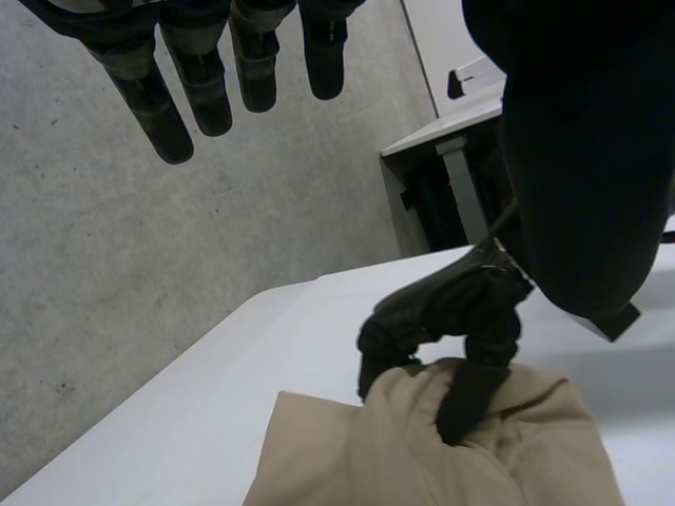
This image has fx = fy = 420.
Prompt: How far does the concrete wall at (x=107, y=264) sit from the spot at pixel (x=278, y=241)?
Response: 18 in.

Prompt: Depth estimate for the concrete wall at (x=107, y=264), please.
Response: 27 in.

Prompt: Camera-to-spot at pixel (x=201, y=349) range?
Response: 30 in.

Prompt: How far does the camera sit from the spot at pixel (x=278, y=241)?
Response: 42 in.

